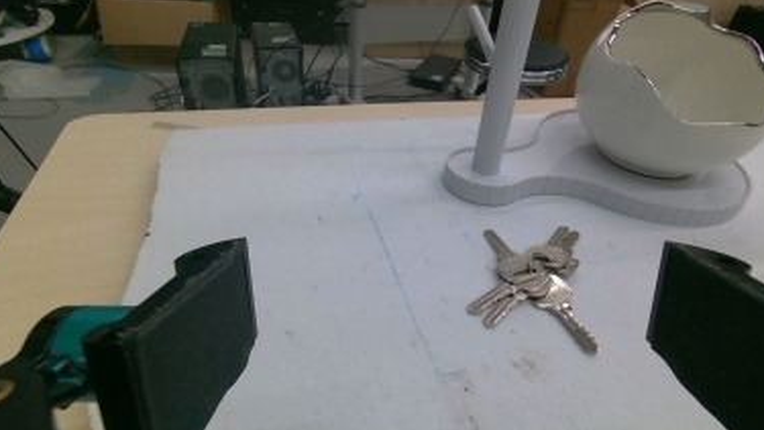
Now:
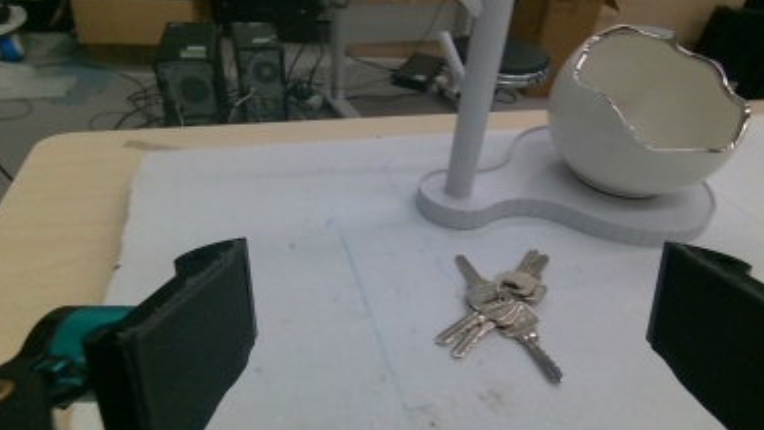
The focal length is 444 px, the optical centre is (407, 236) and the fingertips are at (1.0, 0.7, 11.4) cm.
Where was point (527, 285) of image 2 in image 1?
[558, 258]
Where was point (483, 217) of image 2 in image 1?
[512, 193]
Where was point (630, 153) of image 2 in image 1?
[664, 129]
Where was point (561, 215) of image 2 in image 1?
[591, 193]
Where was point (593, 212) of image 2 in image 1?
[625, 191]
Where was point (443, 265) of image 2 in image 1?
[472, 239]
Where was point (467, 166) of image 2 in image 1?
[495, 144]
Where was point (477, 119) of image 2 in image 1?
[506, 98]
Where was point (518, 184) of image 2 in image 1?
[546, 163]
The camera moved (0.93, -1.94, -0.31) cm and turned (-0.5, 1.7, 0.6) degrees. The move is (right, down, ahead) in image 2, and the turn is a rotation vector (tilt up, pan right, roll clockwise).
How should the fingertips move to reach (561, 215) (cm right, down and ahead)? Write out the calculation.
Match in image 1: (591, 193)
Lens distortion: small
Without the rotation = (591, 193) rotated by (0.5, -1.7, -0.6) degrees = (575, 188)
Disparity in y = 188 − 215 = -27 px
Pixels from centre = 188 − 236 = -48 px
Depth = (focal length × move down − pixels from centre × move ahead) ÷ disparity = (444 × (-1.94) − (-48) × (-0.31)) ÷ (-27) = (-861.36 − 14.88) ÷ (-27) = -876.24 ÷ (-27) = 32.5 cm
Right of the camera = (x − centre x) × depth ÷ focal length = (561 − 407) × 32.5 ÷ 444 = 11.3 cm
Down from the camera = (y − centre y) × depth ÷ focal length = (215 − 236) × 32.5 ÷ 444 = -1.5 cm
From the fingertips = (right, down, depth) − fingertips = (11.3, -1.5, 32.5) − (1.0, 0.7, 11.4) = (10.3, -2.2, 21.1) cm
Between the fingers? no
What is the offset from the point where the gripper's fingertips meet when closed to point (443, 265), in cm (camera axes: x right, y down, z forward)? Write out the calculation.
Match in image 1: (472, 239)
Lens distortion: small
Without the rotation = (472, 239) rotated by (0.5, -1.7, -0.6) degrees = (459, 235)
Disparity in y = 235 − 265 = -30 px
Pixels from centre = 235 − 236 = -1 px
Depth = (focal length × move down − pixels from centre × move ahead) ÷ disparity = (444 × (-1.94) − (-1) × (-0.31)) ÷ (-30) = (-861.36 − 0.31) ÷ (-30) = -861.67 ÷ (-30) = 28.7 cm
Right of the camera = (x − centre x) × depth ÷ focal length = (443 − 407) × 28.7 ÷ 444 = 2.3 cm
Down from the camera = (y − centre y) × depth ÷ focal length = (265 − 236) × 28.7 ÷ 444 = 1.9 cm
From the fingertips = (right, down, depth) − fingertips = (2.3, 1.9, 28.7) − (1.0, 0.7, 11.4) = (1.3, 1.2, 17.3) cm
Between the fingers? no
